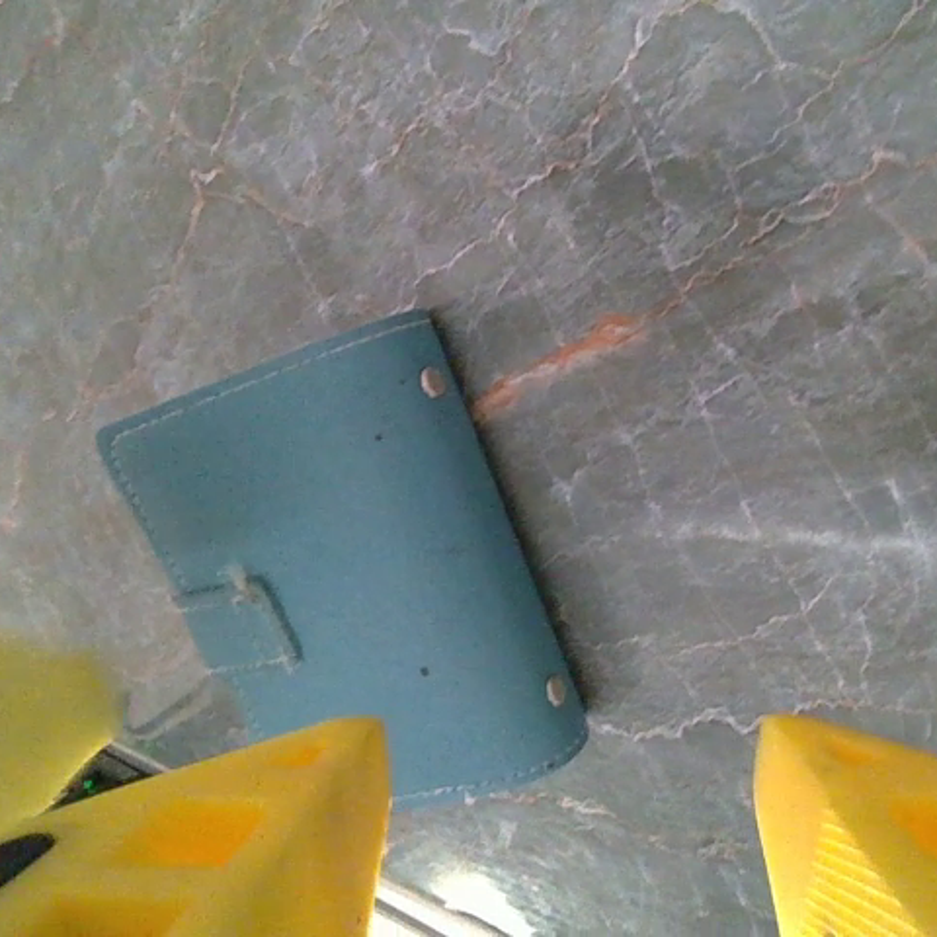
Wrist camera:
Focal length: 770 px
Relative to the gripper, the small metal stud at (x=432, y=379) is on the left.
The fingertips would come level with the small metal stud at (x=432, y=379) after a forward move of 82 millimeters.
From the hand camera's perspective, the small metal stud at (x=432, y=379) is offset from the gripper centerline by 18 millimeters up.
